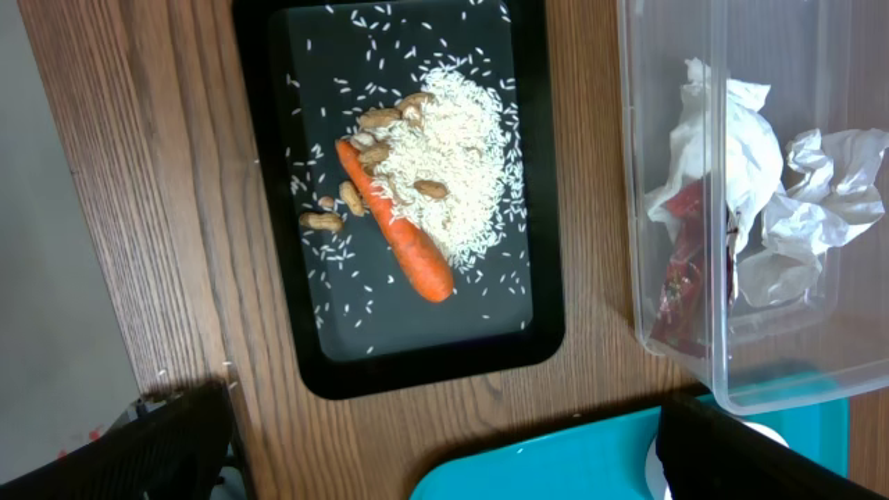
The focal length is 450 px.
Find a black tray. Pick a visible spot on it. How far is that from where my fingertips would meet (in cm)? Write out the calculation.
Where the fingertips would meet: at (442, 410), depth ≈ 9.5 cm
Black tray: at (421, 342), depth ≈ 34.5 cm
Ahead = object depth - fingertip depth = 34.5 - 9.5 = 25.0 cm
Right of the fingertips ≈ -1.8 cm
Down from the fingertips ≈ 3.6 cm
Total distance = sqrt(ahead^2 + right^2 + down^2) = sqrt(25.0^2 + (-1.8)^2 + 3.6^2) = 25.3 cm
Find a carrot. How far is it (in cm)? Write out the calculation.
Pixel: (424, 265)
Edge pixels: (340, 140), (445, 298)
Apparent size = sqrt((445 - 340)^2 + (298 - 140)^2) = 190 px
Physical size ≈ 12.8 cm
Depth = focal length * physical size / apparent size = 450 * 12.8 / 190 = 30.3 cm
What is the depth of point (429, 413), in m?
0.359
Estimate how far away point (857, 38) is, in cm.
35.2
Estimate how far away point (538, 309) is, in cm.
35.5
